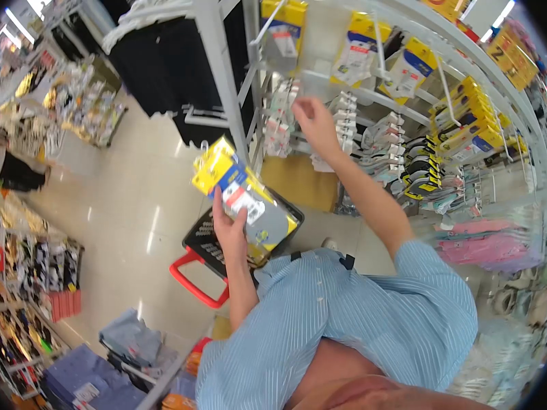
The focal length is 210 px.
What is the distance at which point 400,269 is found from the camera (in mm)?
299

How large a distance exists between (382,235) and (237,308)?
0.350 meters

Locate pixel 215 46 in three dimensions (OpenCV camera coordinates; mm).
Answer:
(-100, -285, 287)

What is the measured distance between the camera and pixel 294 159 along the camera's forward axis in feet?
4.830

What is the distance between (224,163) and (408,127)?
846mm

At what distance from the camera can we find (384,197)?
37.3 cm

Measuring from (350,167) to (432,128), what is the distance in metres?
0.424

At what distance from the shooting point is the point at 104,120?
1.410m

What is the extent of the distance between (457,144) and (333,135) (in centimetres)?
40.7

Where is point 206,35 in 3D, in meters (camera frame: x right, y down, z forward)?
(-0.111, -0.293, 0.259)

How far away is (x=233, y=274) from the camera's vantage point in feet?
1.408

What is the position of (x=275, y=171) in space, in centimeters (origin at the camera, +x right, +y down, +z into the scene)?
(1.4, -23.8, 150.4)

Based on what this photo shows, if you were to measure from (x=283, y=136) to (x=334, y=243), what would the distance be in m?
1.098

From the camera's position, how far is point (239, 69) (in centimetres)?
68.1

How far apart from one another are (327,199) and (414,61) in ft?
3.745

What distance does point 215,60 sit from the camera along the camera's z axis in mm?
323

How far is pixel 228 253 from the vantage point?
0.425 meters

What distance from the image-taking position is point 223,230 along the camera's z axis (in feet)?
1.364
